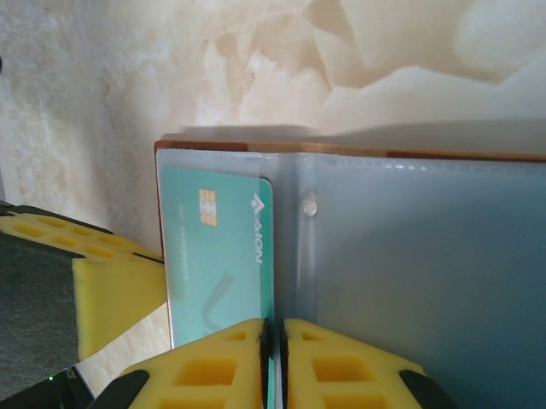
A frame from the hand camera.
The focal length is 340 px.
Question: Give me the in-plane correction for aiming the gripper at the teal credit card. (in centimeters)
Answer: 1.9 centimeters left, 0.9 centimeters up

Question: How far should you strafe to line up with the pale blue-grey inner pocket?
Options: 3.0 centimeters right | 3.0 centimeters left
Answer: 3.0 centimeters right

Question: To point my fingers straight at the pale blue-grey inner pocket, up or down in my image?
Options: down | up
Answer: up

Question: By how much should the gripper move forward to bring its tips level with the teal credit card?
Options: 4.5 centimeters | 2.5 centimeters
Answer: 2.5 centimeters

